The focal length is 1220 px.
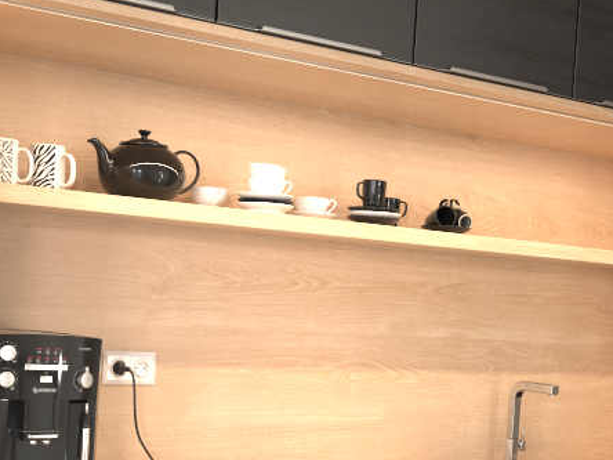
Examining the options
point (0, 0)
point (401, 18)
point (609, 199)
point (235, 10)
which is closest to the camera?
point (0, 0)

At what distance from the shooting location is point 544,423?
3915 mm

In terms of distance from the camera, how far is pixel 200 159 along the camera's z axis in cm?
320

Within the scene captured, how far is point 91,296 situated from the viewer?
302 cm

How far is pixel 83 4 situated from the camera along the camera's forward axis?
2387 mm

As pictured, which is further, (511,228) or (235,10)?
(511,228)

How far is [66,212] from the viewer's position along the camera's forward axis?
2.83m

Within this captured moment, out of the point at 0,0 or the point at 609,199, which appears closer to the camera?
the point at 0,0

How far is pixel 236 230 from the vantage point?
3.13 m

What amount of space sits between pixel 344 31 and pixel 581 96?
0.76m

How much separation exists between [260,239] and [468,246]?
580mm

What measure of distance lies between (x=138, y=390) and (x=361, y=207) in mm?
756

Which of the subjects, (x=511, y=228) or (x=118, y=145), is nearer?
(x=118, y=145)

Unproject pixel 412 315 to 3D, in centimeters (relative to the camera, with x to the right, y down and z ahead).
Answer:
(31, 25, 360)

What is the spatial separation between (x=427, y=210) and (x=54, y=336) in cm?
149

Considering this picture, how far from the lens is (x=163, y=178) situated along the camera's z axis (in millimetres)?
2870

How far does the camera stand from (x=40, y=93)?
2.96m

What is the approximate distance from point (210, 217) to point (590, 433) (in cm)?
177

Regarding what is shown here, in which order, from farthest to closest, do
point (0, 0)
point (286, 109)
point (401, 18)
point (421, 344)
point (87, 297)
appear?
point (421, 344), point (286, 109), point (87, 297), point (401, 18), point (0, 0)

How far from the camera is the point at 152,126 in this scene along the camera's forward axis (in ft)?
10.3

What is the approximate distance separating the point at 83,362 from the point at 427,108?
1.26m

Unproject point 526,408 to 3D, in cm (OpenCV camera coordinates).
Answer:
(71, 57, 387)

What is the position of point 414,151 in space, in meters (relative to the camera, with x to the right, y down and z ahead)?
(0.32, -0.23, 3.61)
